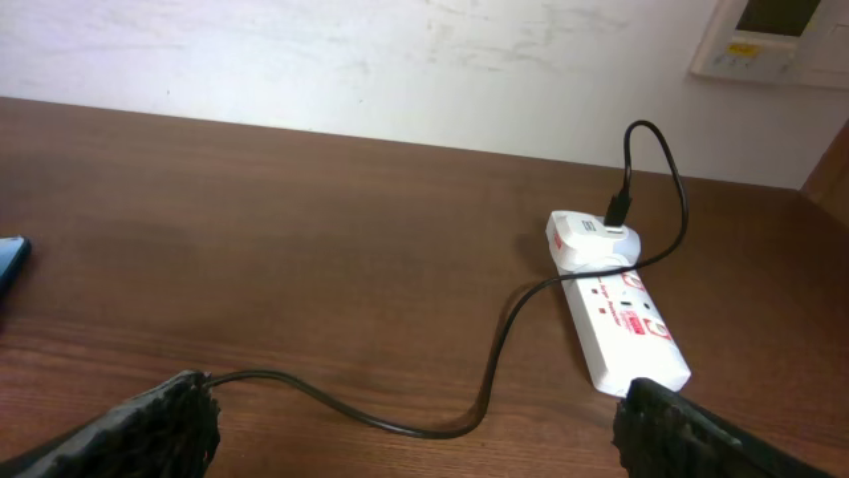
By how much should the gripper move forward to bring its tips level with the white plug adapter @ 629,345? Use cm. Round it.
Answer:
17 centimetres
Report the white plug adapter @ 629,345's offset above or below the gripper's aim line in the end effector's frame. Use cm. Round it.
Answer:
12 centimetres down
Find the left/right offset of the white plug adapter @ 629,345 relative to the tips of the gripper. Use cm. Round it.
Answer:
15 centimetres to the right
